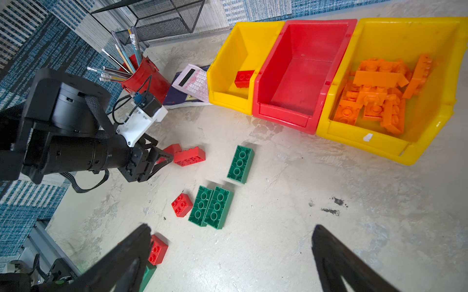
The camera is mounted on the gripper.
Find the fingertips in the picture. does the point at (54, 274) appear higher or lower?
lower

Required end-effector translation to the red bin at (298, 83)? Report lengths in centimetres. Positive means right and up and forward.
14.7, 3.8, 30.0

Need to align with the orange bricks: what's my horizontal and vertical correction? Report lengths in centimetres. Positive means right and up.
20.8, 3.3

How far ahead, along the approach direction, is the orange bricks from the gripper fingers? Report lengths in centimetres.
17.1

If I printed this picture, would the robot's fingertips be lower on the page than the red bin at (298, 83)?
yes

